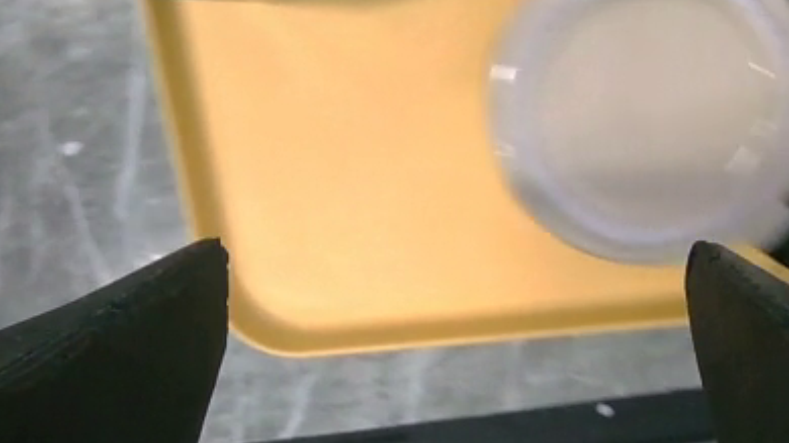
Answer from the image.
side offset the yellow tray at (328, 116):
left: 5 cm
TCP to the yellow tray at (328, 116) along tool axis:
12 cm
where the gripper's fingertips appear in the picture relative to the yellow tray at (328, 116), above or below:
below
